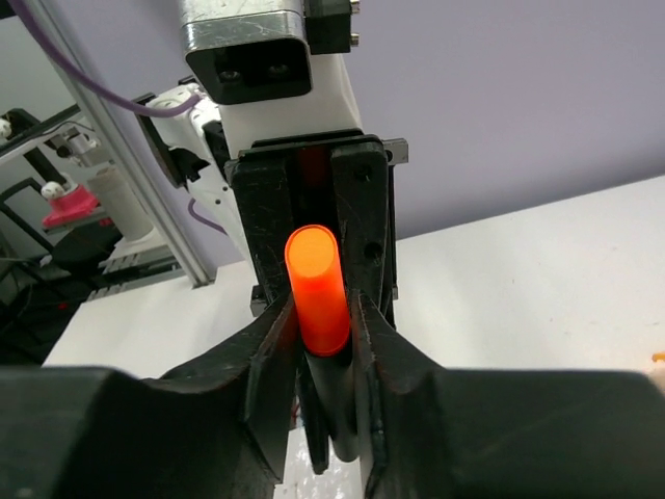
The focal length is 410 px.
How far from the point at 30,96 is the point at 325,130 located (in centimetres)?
235.7

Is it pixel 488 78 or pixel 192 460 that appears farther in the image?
pixel 488 78

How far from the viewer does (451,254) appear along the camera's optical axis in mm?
724

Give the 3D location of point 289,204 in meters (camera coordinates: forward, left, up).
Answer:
(0.166, 0.021, 0.017)

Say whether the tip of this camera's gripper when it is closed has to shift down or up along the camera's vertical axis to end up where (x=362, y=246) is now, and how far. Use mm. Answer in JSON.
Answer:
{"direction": "up", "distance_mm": 19}

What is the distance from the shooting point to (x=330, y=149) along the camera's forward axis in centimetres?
16.9

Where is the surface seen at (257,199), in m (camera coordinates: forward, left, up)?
(0.165, 0.034, 0.019)

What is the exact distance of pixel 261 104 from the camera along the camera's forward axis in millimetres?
173

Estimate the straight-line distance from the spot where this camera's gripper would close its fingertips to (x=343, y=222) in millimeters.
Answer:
35

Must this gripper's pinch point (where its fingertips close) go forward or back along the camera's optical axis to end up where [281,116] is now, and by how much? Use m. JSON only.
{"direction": "forward", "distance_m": 0.027}

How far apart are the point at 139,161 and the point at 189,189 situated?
255mm

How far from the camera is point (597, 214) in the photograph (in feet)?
2.322

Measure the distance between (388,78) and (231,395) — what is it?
0.671m

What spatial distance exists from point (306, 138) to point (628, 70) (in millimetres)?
756

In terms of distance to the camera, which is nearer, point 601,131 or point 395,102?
point 395,102

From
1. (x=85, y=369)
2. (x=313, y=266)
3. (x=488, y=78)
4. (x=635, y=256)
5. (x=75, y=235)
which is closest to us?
(x=85, y=369)

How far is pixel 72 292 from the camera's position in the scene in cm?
256.6

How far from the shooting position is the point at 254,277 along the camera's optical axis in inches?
31.98

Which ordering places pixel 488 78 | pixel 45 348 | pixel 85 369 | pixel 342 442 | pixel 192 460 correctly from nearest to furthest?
pixel 85 369
pixel 192 460
pixel 342 442
pixel 488 78
pixel 45 348

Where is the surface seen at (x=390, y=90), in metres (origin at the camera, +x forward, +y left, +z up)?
(0.671, -0.080, 0.256)

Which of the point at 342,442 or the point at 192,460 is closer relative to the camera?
the point at 192,460

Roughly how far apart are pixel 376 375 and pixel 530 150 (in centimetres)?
79.0

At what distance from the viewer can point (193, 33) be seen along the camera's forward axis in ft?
0.437

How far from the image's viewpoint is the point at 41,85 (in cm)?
188.4

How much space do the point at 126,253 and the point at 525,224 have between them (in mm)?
943

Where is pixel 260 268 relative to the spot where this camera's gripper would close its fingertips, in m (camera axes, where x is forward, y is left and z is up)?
(0.026, 0.029, 0.010)

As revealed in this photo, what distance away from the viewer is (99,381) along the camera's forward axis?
0.115 feet
